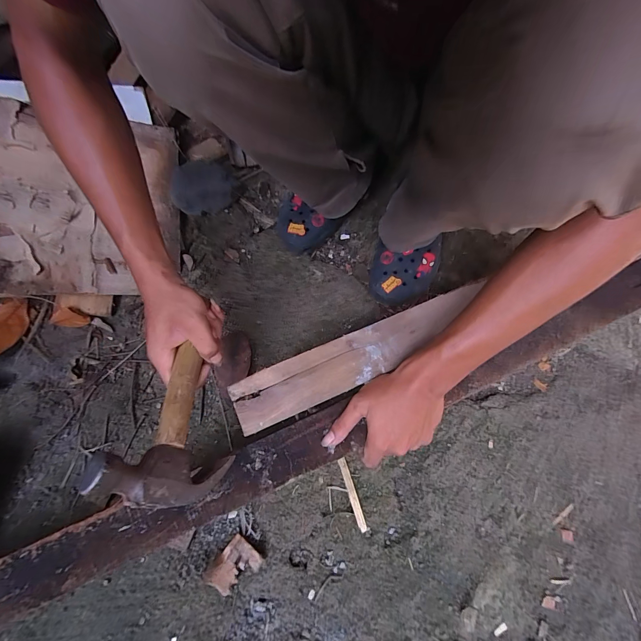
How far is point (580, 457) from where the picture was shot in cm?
45.9

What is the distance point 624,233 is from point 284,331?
422 millimetres

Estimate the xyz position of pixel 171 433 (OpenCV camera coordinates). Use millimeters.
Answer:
(-139, 105, 293)

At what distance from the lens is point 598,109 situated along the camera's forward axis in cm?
12.5

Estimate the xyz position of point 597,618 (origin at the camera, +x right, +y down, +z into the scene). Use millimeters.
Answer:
(346, 373, 394)

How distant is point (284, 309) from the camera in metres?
0.549

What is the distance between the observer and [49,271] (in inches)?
19.33

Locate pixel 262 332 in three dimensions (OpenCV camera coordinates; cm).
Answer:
(-9.8, 2.0, 53.1)

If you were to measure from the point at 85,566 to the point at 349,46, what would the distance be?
1.835 feet

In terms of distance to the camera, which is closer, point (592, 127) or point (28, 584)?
point (592, 127)

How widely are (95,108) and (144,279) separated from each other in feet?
0.556

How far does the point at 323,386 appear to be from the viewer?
0.382 m

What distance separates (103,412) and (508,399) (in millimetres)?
626

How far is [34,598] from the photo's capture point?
0.319 m

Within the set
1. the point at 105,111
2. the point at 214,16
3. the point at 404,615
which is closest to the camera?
the point at 214,16

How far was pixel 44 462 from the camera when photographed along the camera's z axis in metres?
0.457

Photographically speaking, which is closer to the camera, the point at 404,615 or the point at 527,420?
the point at 404,615

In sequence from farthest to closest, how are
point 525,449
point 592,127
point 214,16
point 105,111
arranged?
point 525,449
point 105,111
point 214,16
point 592,127

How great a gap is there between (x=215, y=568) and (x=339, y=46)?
580 millimetres

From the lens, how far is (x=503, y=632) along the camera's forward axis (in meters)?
0.391

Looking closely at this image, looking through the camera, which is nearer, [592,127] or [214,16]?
[592,127]

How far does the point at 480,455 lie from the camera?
0.463 m

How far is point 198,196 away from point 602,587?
81.9 cm
